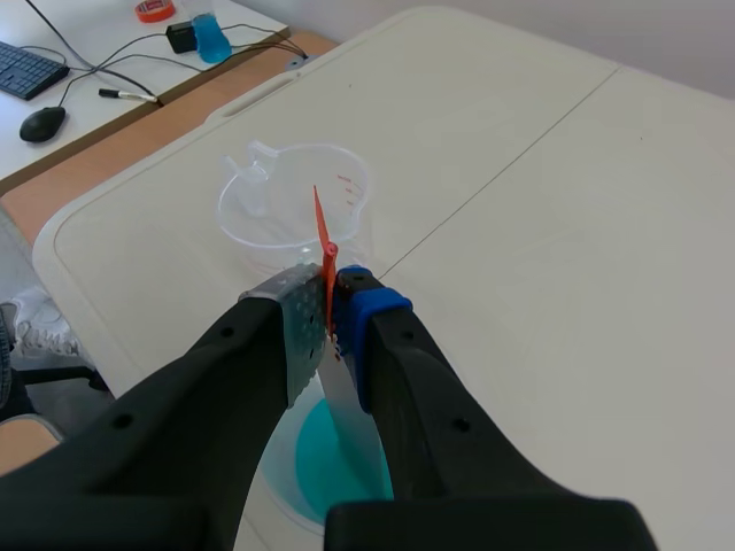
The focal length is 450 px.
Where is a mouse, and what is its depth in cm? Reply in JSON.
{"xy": [41, 125], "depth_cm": 83.9}
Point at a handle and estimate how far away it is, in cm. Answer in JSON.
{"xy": [279, 80], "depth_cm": 51.1}
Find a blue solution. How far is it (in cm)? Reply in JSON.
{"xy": [213, 45], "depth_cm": 94.7}
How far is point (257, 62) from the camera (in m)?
0.963
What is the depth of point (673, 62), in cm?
55.0
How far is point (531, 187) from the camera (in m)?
0.376
